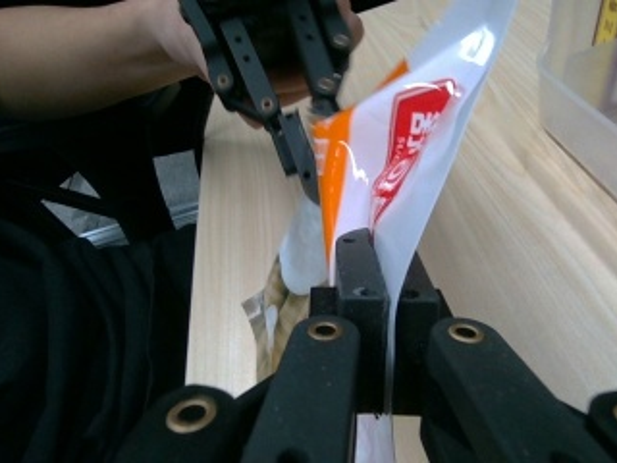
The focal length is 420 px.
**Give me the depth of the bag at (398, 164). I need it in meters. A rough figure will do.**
It's 0.11 meters away.

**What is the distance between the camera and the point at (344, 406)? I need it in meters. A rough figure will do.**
0.05 meters or so.

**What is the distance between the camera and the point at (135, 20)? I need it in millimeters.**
304 millimeters.

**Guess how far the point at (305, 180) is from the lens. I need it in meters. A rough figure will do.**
It's roughly 0.17 meters from the lens.

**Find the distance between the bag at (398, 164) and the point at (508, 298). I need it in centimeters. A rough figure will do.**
That's roughly 15 centimeters.

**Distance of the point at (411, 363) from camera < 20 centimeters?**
Yes

